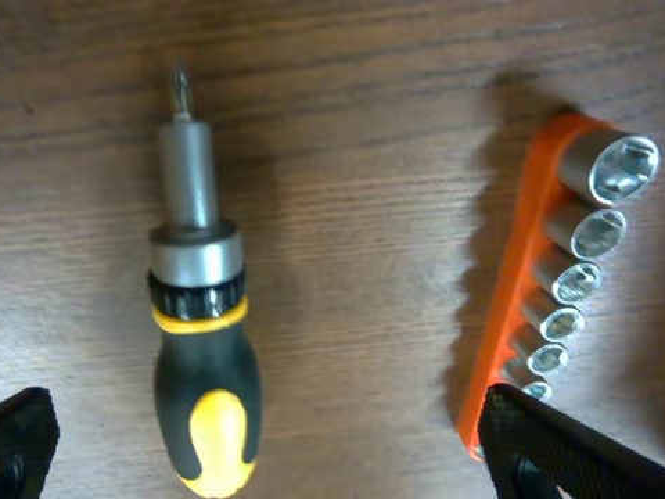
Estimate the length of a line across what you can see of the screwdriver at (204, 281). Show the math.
Actual span ~ 2.3 cm
Endpoints: (148, 284), (244, 279)
Span in pixels = sqrt((244 - 148)**2 + (284 - 279)**2) = 96 px
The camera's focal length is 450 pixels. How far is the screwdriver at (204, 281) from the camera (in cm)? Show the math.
Depth = focal length * actual span / span in pixels = 450 * 2.3 / 96 = 10.8 cm
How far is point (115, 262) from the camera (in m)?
0.127
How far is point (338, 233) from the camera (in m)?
0.128
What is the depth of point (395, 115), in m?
0.115
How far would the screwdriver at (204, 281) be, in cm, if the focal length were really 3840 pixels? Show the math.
Depth = focal length * actual span / span in pixels = 3840 * 2.3 / 96 = 92.0 cm
